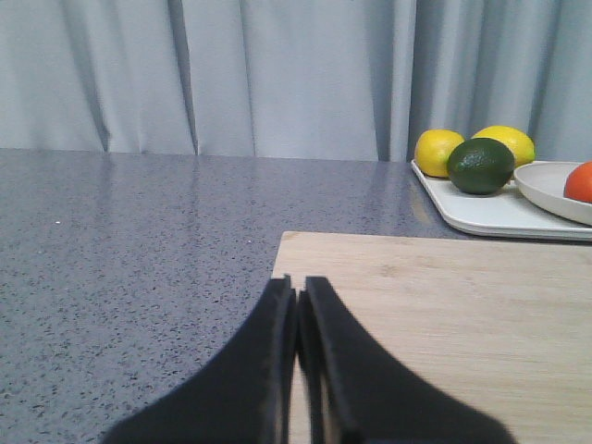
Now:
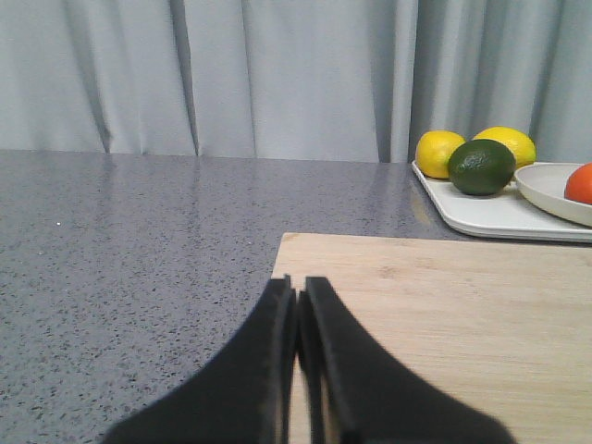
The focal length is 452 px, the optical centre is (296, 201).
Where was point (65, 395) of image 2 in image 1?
[66, 393]
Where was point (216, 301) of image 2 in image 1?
[217, 299]
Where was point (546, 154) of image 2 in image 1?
[545, 153]
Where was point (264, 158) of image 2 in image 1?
[263, 157]
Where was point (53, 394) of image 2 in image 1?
[54, 392]
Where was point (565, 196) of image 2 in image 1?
[565, 195]
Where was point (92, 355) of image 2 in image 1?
[93, 354]
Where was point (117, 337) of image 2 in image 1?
[118, 335]
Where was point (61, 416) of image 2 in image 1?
[62, 415]
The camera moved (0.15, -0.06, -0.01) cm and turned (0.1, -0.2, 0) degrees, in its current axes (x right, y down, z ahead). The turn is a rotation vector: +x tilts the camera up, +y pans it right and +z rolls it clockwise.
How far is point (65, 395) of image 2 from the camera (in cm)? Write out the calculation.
Same point in image 1: (66, 393)
Lens distortion: small
With the camera's turn undone = (66, 393) rotated by (-0.1, 0.2, 0) degrees = (68, 394)
Shift in x = 68 - 65 = 3 px, too small to triangulate
Depth ≈ 22.4 cm
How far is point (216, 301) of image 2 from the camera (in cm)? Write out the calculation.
Same point in image 1: (217, 299)
Lens distortion: small
With the camera's turn undone = (217, 299) rotated by (-0.1, 0.2, 0) degrees = (219, 300)
Shift in x = 219 - 216 = 3 px, too small to triangulate
Depth ≈ 30.8 cm
